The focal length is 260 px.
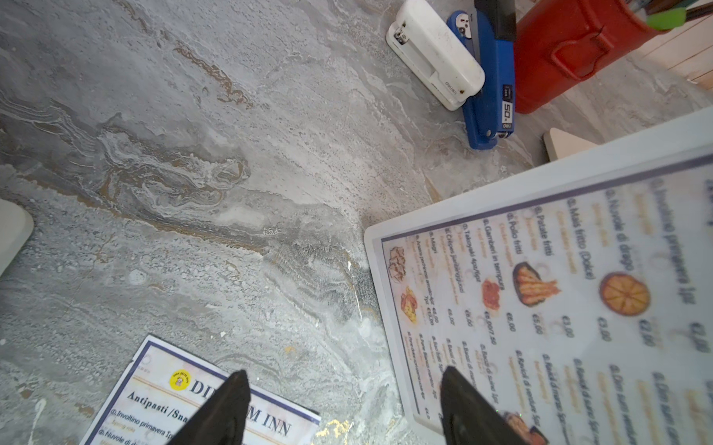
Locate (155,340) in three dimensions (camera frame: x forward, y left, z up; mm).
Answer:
(173, 139, -77)

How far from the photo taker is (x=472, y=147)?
29.3cm

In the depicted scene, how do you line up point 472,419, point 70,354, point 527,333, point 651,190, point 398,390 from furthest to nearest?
point 398,390 > point 70,354 > point 527,333 > point 651,190 > point 472,419

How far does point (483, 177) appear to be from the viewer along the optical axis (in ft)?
0.967

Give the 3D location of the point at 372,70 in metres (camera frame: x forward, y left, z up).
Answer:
(0.268, -0.015, 0.141)

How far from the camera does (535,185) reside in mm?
127

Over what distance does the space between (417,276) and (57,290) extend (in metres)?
0.240

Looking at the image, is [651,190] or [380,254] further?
[380,254]

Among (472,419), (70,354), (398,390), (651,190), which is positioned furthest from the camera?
(398,390)

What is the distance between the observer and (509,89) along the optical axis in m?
0.268

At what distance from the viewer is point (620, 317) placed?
0.359ft

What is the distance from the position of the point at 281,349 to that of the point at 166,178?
0.490ft

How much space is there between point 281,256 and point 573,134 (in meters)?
0.392

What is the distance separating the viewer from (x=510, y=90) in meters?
0.269

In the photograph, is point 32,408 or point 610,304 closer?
point 610,304

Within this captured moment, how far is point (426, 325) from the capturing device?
0.190 m

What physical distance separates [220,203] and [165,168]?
4.5cm

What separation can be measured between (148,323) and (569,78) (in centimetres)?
41.7

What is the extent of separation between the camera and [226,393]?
0.078 meters

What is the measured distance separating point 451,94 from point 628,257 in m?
0.215

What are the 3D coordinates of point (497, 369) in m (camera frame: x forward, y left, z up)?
(0.152, -0.080, -0.079)

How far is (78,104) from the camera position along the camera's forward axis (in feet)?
0.589

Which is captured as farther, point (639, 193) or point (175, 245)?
point (175, 245)
